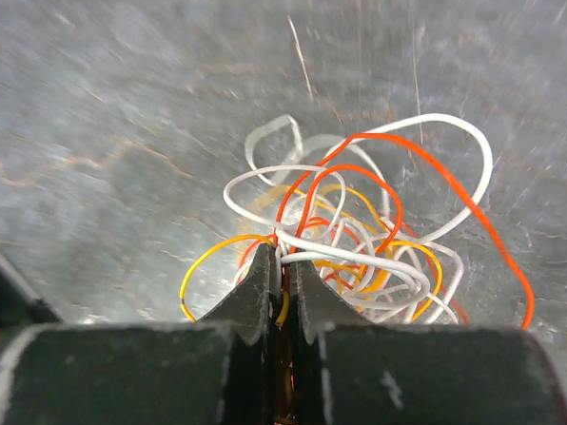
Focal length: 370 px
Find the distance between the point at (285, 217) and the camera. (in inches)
11.1
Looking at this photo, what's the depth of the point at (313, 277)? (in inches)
4.3
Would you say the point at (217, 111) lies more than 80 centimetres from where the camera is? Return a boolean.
False
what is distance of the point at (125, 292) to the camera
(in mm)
325
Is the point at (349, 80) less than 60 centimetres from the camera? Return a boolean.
True
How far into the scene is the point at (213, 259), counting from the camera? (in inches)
11.8
